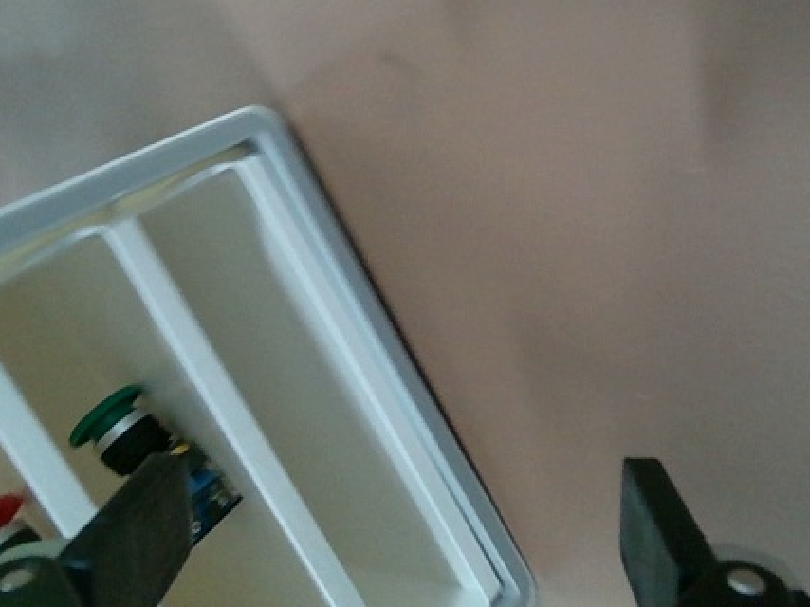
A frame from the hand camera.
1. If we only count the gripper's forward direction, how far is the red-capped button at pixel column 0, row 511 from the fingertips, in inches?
5.0 in
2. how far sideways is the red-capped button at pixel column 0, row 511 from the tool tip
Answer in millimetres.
Left by 174 mm
